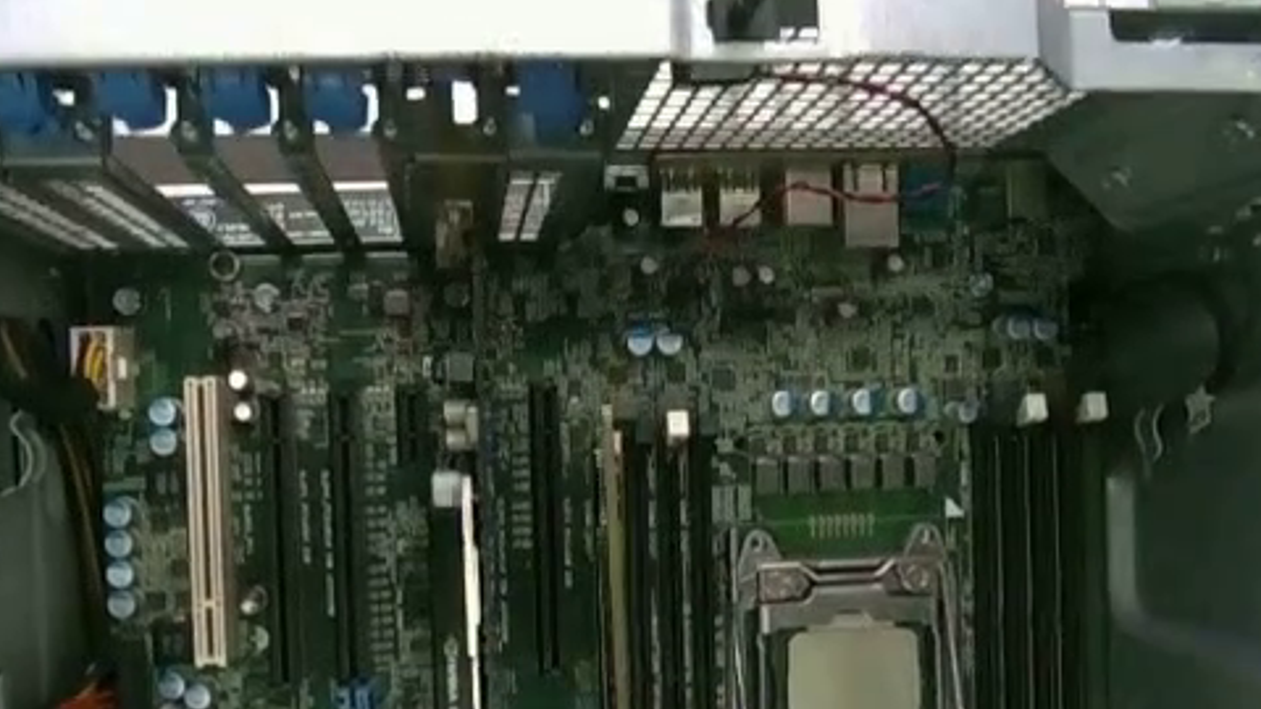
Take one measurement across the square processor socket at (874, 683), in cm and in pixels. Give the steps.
Actual span: about 7.6 cm
Opposite edges: (730, 689), (961, 680)
Apparent span = sqrt((961 - 730)^2 + (689 - 680)^2) = 231 px
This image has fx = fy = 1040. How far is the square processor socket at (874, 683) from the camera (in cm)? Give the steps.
Depth = focal length * actual span / apparent span = 1040 * 7.6 / 231 = 34.2 cm
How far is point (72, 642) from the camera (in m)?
0.300
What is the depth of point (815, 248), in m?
0.333
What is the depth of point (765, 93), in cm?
24.4
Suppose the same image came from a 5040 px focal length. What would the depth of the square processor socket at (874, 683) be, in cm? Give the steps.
Depth = focal length * actual span / apparent span = 5040 * 7.6 / 231 = 165.8 cm
